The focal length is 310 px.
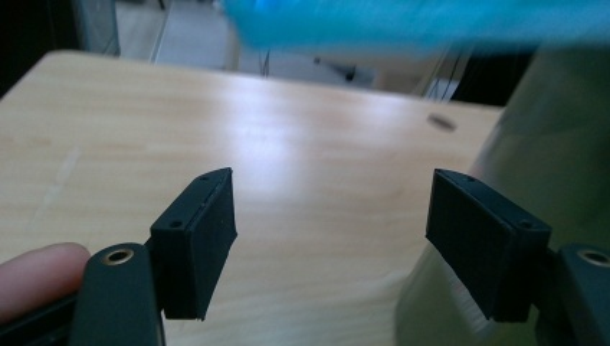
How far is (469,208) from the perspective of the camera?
0.078m

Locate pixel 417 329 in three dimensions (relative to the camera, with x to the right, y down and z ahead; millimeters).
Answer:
(67, 92, 184)

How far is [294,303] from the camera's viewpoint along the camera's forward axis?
0.200 m

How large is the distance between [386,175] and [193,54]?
6.801 ft

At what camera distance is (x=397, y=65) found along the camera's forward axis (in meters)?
1.834

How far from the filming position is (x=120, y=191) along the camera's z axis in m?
0.235

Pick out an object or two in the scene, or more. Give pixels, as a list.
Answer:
- blurred bag [419,22]

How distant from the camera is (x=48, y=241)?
0.625 feet

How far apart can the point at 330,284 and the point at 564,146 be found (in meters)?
0.157

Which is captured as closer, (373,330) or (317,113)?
(373,330)

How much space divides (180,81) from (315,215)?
262 mm

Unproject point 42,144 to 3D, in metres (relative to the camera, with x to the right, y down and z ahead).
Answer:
(-0.216, -0.023, 0.254)

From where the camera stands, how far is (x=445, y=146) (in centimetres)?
44.0

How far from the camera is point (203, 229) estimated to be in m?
0.071

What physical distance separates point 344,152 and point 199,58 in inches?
77.77

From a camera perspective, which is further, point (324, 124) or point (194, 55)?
point (194, 55)

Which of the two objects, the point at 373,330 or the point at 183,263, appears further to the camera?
the point at 373,330

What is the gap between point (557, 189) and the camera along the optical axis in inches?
4.53
